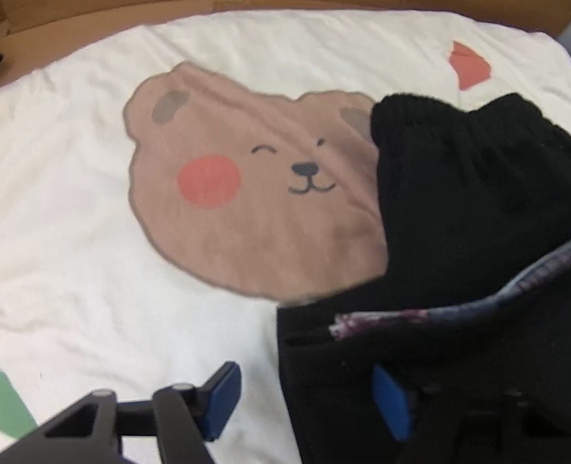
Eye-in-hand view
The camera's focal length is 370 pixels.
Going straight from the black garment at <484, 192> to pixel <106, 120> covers 25.3 centimetres.
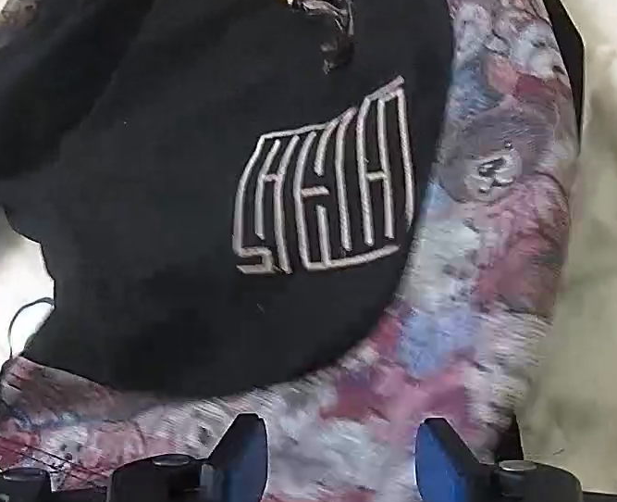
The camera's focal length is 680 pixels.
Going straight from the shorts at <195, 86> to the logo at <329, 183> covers 12.6 centimetres.
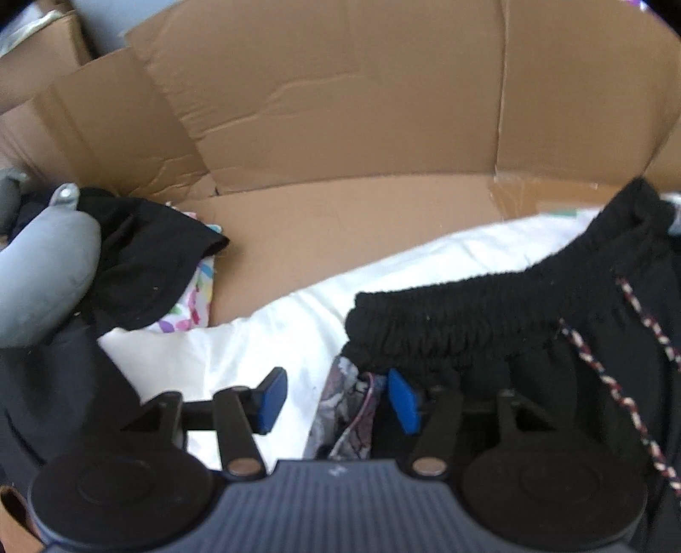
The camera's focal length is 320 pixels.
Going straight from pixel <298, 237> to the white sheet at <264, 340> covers 13.3 centimetres.
